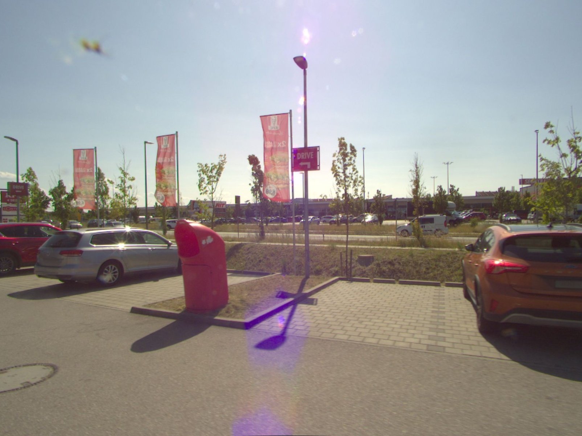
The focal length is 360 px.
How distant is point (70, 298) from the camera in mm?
7514

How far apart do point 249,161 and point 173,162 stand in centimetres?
739

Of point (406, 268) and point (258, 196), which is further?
point (258, 196)

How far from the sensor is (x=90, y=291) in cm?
824

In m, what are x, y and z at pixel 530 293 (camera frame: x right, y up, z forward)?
(2.89, -0.87, 4.34)

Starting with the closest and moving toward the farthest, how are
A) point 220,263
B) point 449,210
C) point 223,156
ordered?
point 220,263
point 223,156
point 449,210

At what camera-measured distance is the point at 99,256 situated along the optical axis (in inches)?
343

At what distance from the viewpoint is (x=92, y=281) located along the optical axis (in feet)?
32.1

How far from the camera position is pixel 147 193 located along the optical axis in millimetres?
26526

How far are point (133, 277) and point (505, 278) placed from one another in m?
9.73

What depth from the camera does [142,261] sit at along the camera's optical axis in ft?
32.4

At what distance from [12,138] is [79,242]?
47.9 feet

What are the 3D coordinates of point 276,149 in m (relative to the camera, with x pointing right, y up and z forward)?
(-0.68, 3.10, 16.75)

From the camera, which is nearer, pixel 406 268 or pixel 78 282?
pixel 78 282

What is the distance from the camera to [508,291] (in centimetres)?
446

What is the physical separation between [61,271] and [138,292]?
74.2 inches

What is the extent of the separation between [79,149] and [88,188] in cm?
262

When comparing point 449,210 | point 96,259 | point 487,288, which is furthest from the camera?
point 449,210

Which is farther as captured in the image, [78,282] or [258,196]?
[258,196]

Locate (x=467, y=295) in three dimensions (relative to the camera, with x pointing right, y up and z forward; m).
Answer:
(3.68, -1.56, 7.50)

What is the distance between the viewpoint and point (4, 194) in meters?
34.1

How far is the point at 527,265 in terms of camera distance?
14.4 feet

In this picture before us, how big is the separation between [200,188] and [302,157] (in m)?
9.06
